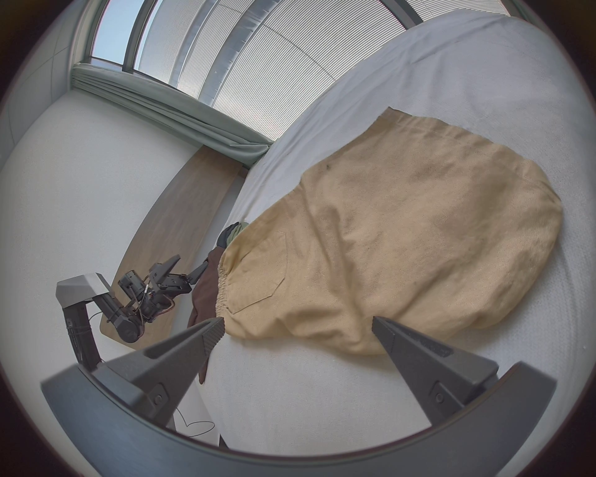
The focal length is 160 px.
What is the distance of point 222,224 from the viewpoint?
104.2 cm

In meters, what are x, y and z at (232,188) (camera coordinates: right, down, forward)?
(-0.508, -0.401, 1.177)

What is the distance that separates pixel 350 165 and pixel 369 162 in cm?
2.8

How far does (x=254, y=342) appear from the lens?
22.5cm

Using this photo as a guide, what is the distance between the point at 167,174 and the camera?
0.905 m

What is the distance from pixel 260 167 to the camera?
3.024 ft

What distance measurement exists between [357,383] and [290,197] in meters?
0.267

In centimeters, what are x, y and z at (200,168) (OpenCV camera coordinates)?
(-73.1, -54.1, 105.5)

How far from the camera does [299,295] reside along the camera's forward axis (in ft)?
0.529

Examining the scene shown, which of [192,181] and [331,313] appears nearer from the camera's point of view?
[331,313]

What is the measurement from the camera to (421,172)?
0.116 meters

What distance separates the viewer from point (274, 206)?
0.948 ft

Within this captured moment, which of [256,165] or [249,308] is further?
[256,165]

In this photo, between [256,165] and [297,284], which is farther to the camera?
[256,165]

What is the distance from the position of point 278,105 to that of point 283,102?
0.041m

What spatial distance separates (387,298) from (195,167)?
137.5 cm

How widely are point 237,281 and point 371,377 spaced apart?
0.290 meters

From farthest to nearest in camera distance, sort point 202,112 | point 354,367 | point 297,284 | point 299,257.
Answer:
point 202,112, point 299,257, point 297,284, point 354,367

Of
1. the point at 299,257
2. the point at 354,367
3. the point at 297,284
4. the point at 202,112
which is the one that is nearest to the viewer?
the point at 354,367

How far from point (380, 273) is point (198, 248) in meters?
1.028

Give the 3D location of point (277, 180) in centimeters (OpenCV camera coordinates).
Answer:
(-6.4, -18.7, 49.6)

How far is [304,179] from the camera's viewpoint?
24.6cm

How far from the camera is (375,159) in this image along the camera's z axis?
0.175 m
